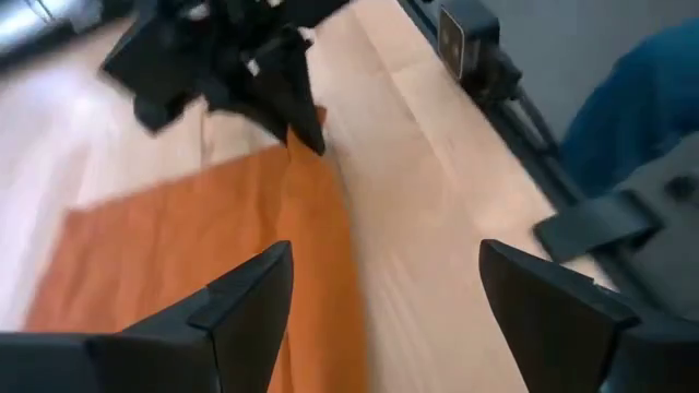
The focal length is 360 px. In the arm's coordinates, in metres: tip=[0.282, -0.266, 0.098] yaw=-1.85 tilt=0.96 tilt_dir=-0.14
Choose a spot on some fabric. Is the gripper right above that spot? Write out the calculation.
Fabric: pixel (156, 241)
Going straight down, the gripper lands at: (410, 340)
Gap right in the image ≈ -0.195 m
Gap up in the image ≈ 0.088 m
Image right, in the arm's axes = (cos(yaw), sin(yaw)) = (cos(-1.85), sin(-1.85)) = (-0.276, -0.961)
Image up, in the arm's axes = (-sin(yaw), cos(yaw)) = (0.961, -0.276)
Move = gap right × image right + gap up × image up = -0.195 × (-0.276, -0.961) + 0.088 × (0.961, -0.276) = (0.138, 0.163) m
New position = tip + move = (0.282, -0.266) + (0.138, 0.163) = (0.420, -0.103) m
Length of the move = √(0.138² + 0.163²) = 0.214 m
Lined up (within 0.02 m)? 0.214 ≥ 0.02, so no
